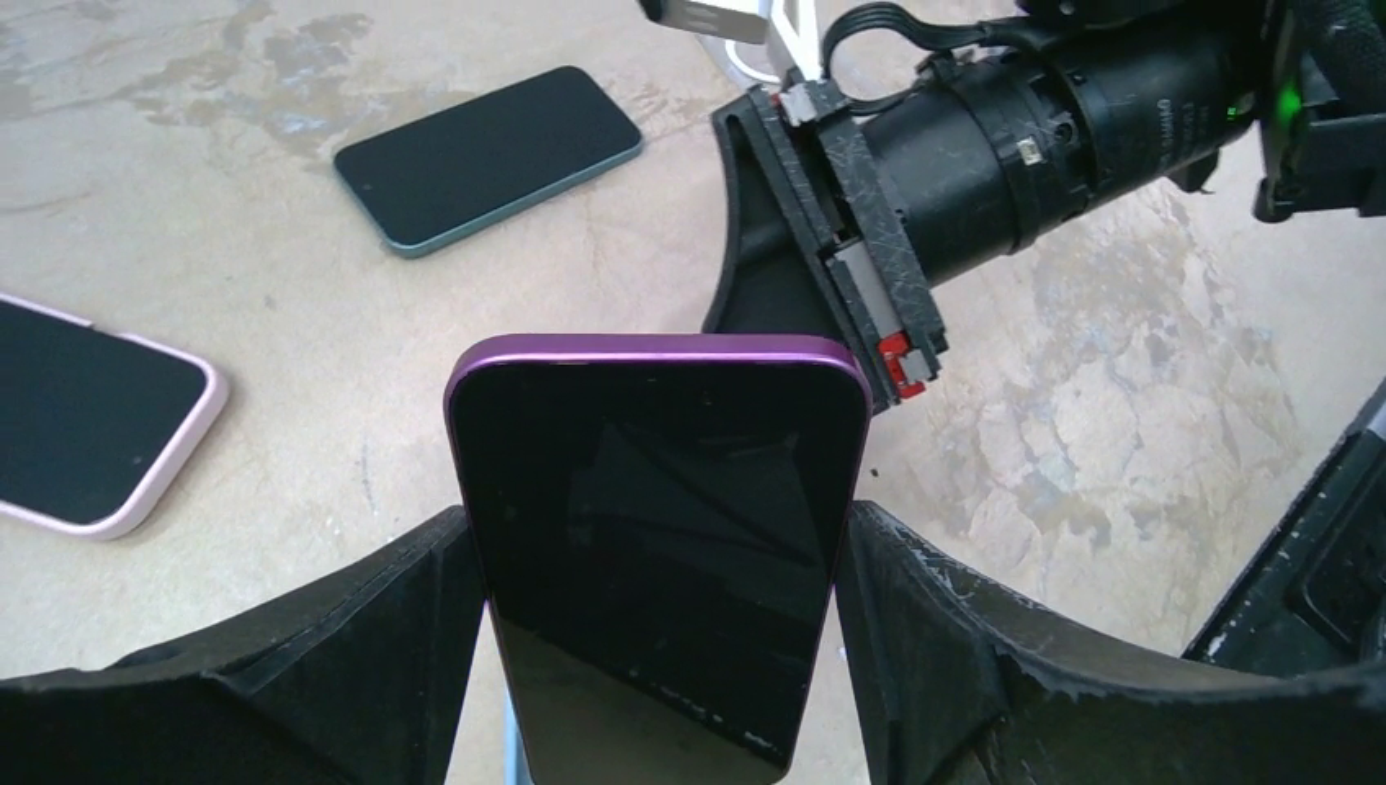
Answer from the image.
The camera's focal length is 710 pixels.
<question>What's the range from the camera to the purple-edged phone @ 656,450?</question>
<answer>12.2 cm</answer>
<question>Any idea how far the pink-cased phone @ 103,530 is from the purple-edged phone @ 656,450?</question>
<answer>23.9 cm</answer>
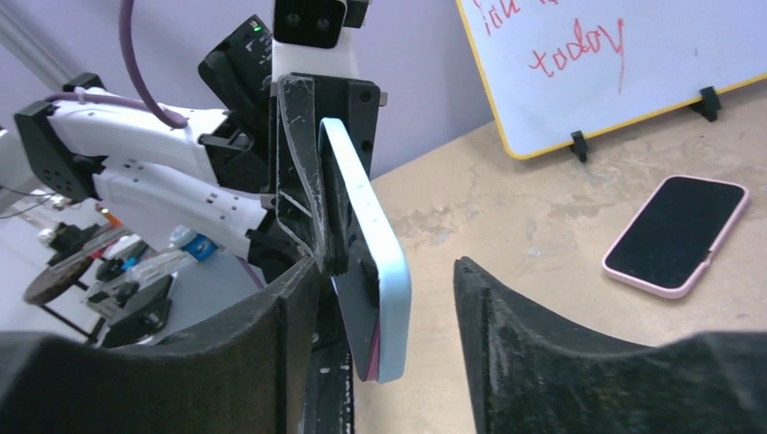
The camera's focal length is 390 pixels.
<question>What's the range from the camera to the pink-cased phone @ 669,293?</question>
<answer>34.6 cm</answer>
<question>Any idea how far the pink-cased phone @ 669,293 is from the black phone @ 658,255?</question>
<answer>4.2 cm</answer>
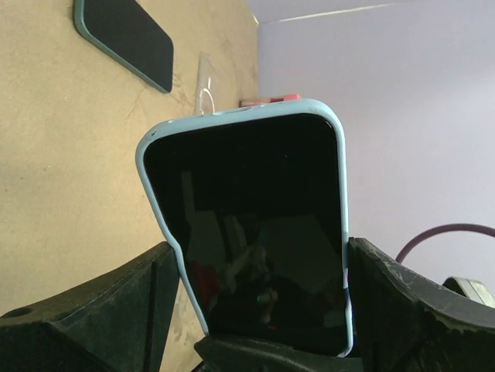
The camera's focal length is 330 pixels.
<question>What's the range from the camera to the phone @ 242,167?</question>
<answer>11.5 cm</answer>
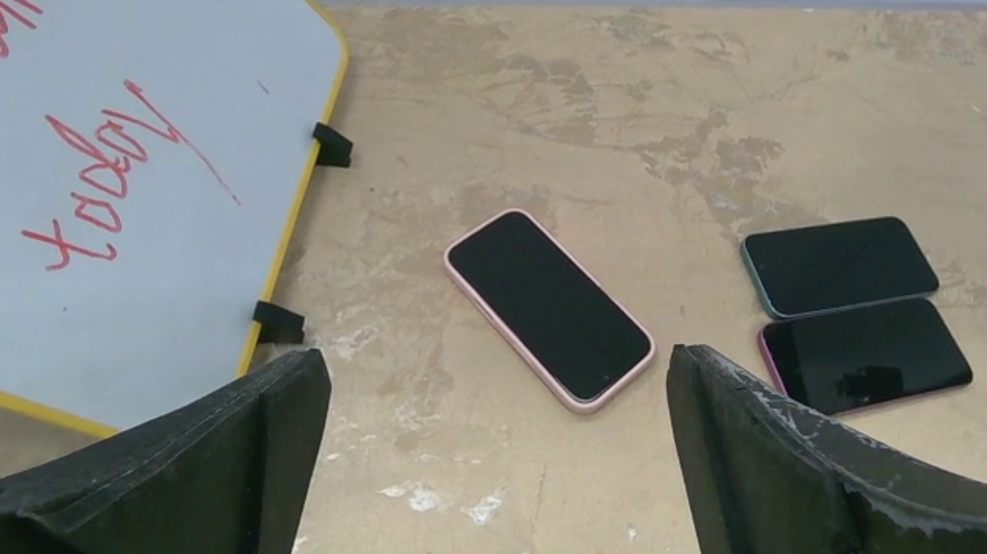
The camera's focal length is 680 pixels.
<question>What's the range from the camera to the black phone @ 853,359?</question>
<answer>46.6 cm</answer>
